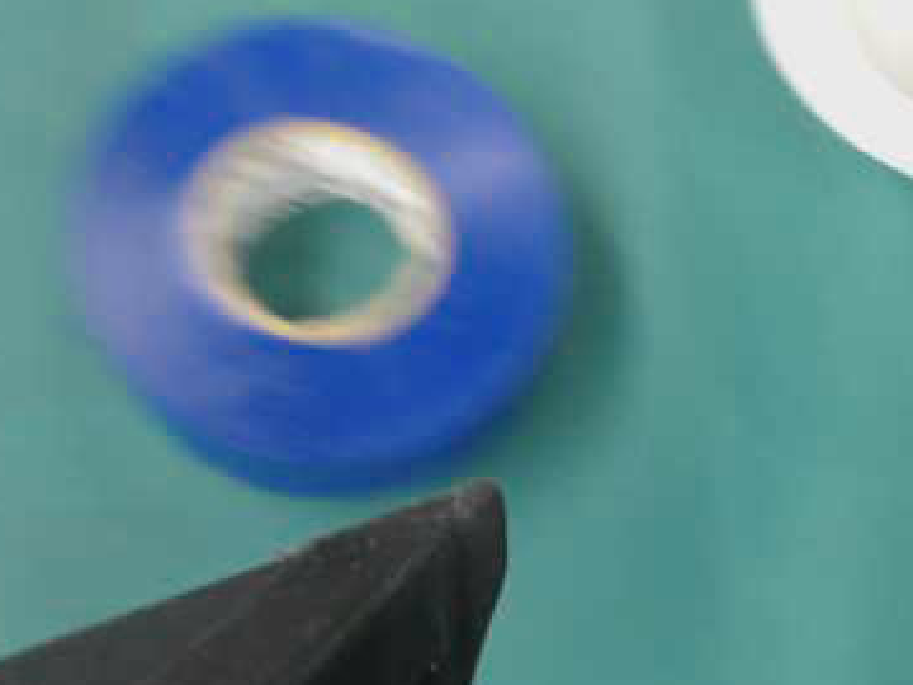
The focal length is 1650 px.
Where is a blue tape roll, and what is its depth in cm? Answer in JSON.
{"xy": [297, 412], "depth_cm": 24.6}
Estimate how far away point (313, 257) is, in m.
0.273
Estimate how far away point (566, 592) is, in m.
0.261
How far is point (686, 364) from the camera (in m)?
0.276
